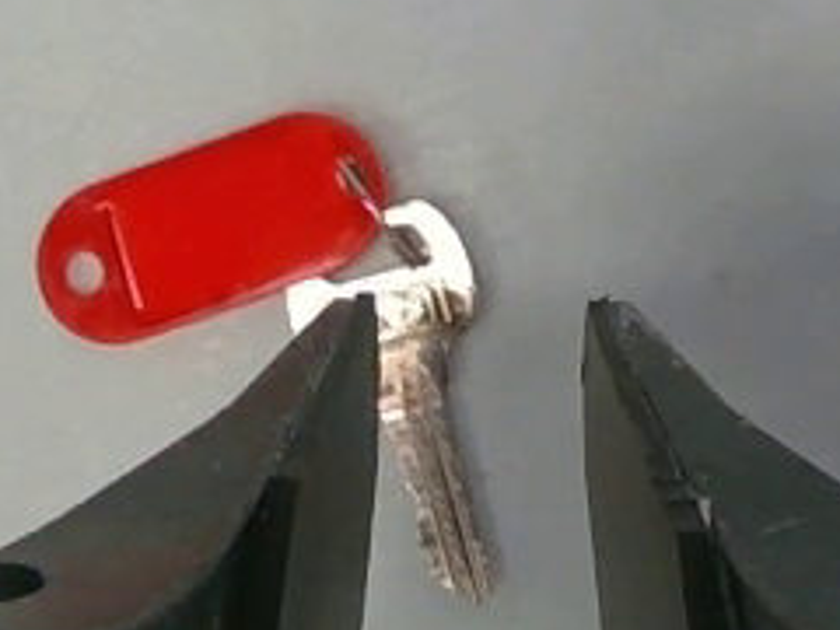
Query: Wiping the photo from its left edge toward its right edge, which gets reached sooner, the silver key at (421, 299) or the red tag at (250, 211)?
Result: the red tag
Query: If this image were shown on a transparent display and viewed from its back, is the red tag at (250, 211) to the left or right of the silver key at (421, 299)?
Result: right
